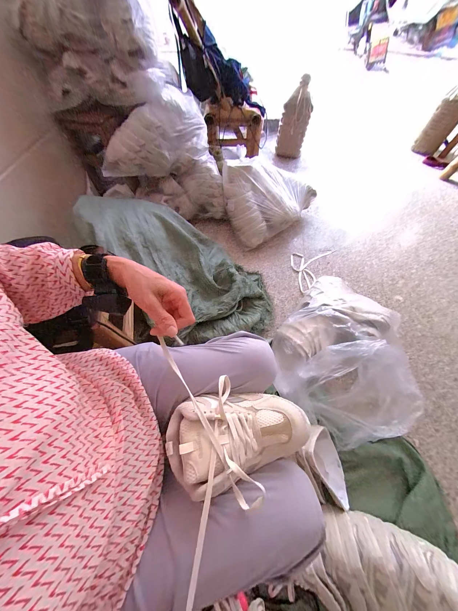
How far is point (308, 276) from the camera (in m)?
1.051
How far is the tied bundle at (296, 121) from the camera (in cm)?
142.9
